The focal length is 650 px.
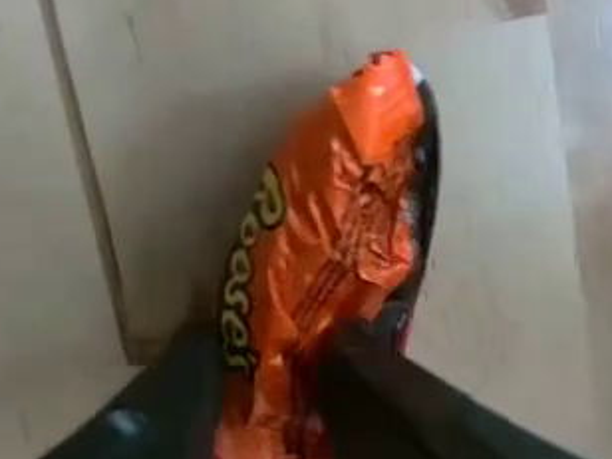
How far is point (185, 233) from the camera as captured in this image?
105 millimetres

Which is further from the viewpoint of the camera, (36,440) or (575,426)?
(575,426)

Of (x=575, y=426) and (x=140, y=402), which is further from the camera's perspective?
(x=575, y=426)

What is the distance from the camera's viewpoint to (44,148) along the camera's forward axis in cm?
9.6

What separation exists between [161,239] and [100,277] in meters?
0.012

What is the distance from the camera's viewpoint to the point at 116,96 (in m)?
0.099

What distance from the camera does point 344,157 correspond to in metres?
0.092

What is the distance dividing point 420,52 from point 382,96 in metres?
0.028

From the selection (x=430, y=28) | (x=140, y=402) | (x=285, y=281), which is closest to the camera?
(x=140, y=402)

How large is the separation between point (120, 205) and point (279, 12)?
41 millimetres

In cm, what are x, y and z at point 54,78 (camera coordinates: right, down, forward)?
(-3.9, -2.3, 9.5)

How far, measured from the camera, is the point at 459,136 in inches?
4.73

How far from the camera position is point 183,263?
10.5 cm

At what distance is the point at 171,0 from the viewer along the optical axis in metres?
0.101

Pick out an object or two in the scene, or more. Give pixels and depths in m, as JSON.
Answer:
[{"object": "orange packet", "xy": [322, 249], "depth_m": 0.093}]

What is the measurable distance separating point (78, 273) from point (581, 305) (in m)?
0.095

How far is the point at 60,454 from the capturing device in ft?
0.192

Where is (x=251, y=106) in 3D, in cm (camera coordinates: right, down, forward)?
(-0.9, -2.0, 10.7)
